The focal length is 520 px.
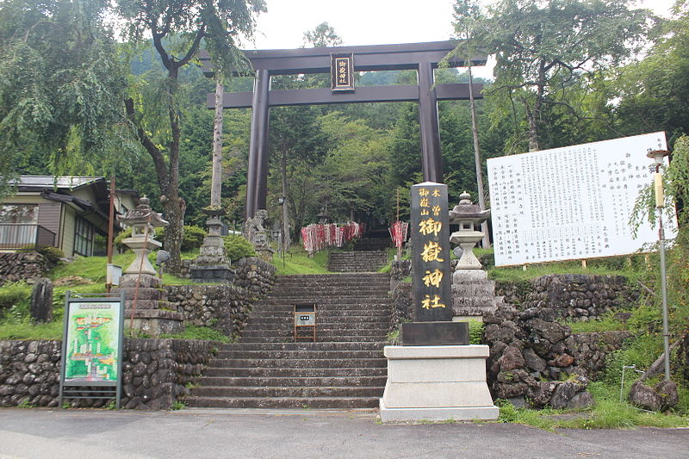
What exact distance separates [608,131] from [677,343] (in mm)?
12886

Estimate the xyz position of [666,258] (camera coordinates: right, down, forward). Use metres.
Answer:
(5.22, 0.48, 8.37)

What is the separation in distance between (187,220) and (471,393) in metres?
25.5

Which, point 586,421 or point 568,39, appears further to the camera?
point 568,39

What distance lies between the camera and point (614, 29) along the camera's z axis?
15.7 meters

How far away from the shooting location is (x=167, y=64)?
1418 centimetres

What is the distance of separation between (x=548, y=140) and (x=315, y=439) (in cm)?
1664

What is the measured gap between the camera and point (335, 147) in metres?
28.5

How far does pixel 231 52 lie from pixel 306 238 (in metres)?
12.5

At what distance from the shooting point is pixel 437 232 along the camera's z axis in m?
7.90

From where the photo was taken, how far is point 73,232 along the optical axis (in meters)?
20.3

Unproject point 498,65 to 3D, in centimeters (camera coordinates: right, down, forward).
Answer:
(524, -558, 1758)

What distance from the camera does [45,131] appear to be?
11008 mm

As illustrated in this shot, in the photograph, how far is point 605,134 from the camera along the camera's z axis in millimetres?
18594

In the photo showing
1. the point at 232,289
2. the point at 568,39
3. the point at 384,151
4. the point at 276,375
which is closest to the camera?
the point at 276,375

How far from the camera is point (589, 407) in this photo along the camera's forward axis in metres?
7.11

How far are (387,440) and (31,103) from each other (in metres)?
9.15

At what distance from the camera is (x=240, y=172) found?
3052 cm

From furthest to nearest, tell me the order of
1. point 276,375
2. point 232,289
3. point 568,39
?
point 568,39 → point 232,289 → point 276,375

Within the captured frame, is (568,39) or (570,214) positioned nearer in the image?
(570,214)

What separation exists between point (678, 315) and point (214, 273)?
980 cm

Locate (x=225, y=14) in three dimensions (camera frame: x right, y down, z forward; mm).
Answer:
(-3252, -5869, 14055)

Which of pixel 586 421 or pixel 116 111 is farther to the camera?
pixel 116 111
